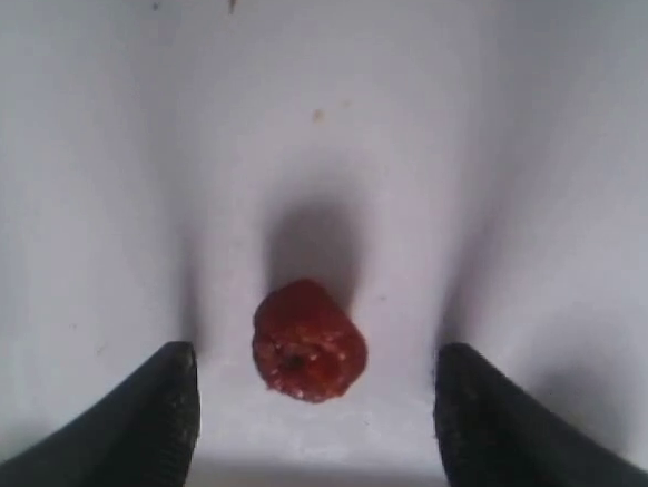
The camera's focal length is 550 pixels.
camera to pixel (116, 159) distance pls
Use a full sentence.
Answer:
From the lens, pixel (116, 159) is about 0.120m away.
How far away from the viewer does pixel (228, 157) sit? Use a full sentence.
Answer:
Pixel (228, 157) lies at roughly 0.119m from the camera.
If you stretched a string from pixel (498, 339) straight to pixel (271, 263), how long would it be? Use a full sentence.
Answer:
Measured in 3D, the distance from pixel (498, 339) to pixel (271, 263) is 0.055m.
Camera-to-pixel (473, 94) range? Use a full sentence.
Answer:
In this image, the depth of pixel (473, 94) is roughly 0.114m.
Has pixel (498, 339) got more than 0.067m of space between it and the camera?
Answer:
yes
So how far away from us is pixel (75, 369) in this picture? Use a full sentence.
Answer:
Pixel (75, 369) is at a depth of 0.135m.
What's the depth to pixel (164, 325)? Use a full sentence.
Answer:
Judging by eye, pixel (164, 325) is 0.131m from the camera.
